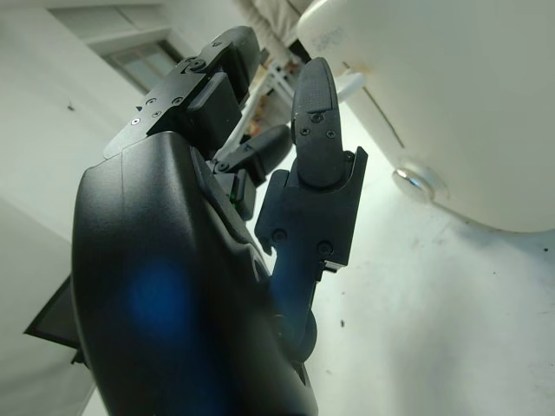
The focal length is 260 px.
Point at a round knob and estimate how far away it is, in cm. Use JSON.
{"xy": [409, 182], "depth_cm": 13.2}
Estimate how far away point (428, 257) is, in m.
0.136
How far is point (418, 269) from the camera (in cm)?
13.6
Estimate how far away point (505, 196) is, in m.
0.100
